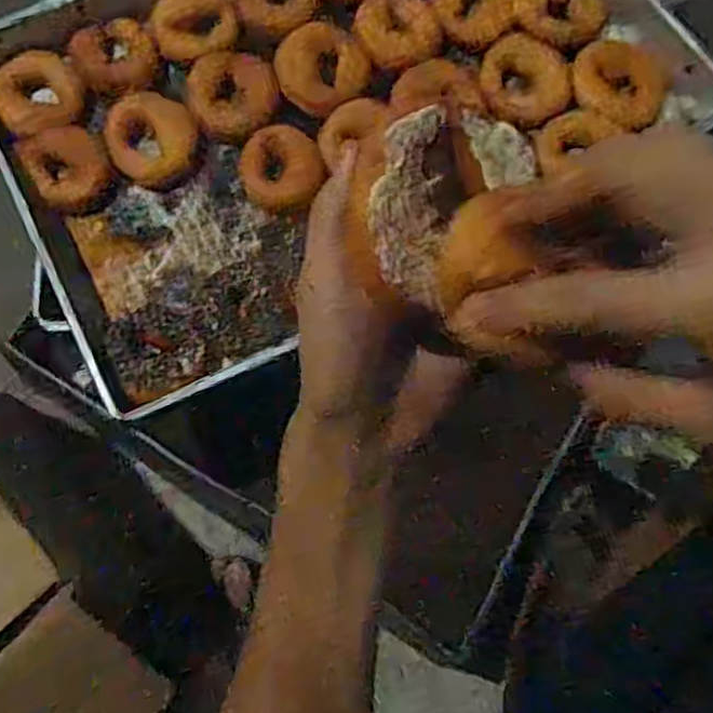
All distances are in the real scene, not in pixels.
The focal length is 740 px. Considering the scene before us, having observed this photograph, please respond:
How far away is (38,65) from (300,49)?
0.25 metres

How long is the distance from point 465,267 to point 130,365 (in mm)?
385

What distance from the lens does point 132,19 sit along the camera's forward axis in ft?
2.22

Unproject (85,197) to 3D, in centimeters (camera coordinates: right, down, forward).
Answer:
(-24.5, -14.4, 64.4)

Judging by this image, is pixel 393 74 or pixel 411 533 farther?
pixel 393 74

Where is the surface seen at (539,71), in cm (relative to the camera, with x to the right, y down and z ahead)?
(17.0, -26.5, 68.8)

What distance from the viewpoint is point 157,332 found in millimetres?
610

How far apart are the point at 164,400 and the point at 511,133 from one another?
359 millimetres

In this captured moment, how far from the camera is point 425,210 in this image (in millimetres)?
285

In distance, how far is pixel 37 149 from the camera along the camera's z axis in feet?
2.10

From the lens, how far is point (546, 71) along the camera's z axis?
0.69m

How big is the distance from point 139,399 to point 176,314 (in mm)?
86

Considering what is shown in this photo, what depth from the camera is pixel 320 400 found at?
0.31m

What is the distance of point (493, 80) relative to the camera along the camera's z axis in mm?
692

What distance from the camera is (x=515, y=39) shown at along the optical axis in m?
0.68

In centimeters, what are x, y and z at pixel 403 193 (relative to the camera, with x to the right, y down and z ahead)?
(1.8, -6.2, 28.0)

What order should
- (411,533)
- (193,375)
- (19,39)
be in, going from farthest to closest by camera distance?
(19,39)
(193,375)
(411,533)

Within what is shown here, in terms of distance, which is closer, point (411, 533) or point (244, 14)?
point (411, 533)

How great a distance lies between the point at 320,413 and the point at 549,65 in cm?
51.4

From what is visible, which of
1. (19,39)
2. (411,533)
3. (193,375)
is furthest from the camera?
(19,39)

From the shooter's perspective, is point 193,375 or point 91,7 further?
point 91,7

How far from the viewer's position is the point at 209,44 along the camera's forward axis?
26.84 inches

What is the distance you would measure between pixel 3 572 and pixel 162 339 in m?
0.22
